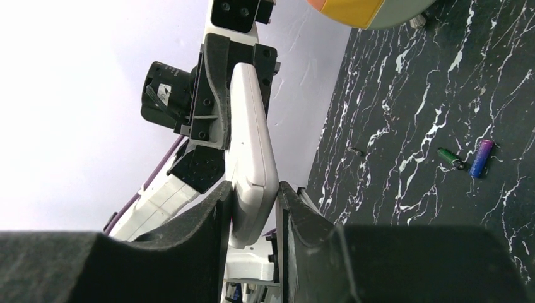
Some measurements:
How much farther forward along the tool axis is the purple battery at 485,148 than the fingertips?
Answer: 110 mm
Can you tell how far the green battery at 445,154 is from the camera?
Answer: 342 mm
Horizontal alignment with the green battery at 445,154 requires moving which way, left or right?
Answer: right
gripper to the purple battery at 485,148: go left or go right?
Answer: right
